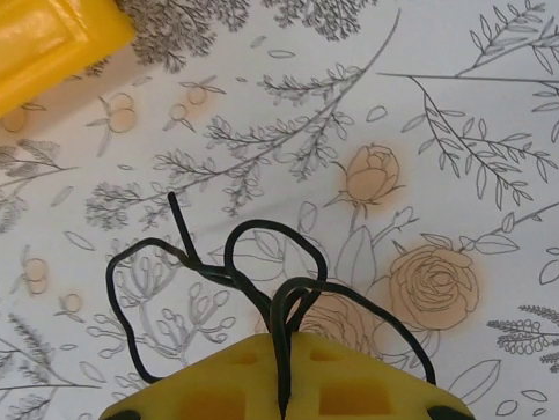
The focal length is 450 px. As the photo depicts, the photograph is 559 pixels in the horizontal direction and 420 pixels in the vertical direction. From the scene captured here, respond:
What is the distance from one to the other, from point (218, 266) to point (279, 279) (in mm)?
21

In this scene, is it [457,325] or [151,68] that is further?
[151,68]

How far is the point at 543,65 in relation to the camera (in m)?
0.135

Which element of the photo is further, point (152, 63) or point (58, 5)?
point (152, 63)

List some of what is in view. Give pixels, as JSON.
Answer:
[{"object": "black wire", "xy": [251, 260]}]

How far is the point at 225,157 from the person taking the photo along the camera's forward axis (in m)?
0.156

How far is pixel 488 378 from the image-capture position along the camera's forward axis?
13.7 cm

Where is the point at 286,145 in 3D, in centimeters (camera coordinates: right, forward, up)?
(0.2, 15.2, 2.2)

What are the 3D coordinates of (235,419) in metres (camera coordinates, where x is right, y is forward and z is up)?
(-0.007, 0.073, -0.033)

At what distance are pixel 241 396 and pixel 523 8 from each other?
0.457 feet

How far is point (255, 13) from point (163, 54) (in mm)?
37

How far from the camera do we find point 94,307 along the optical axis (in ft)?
0.542

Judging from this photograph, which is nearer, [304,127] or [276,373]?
[276,373]

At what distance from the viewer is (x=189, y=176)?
0.159 m

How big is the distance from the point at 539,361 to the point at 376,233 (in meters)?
0.059

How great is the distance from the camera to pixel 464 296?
139 millimetres

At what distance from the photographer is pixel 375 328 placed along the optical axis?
0.473 ft

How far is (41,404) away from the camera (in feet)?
0.554
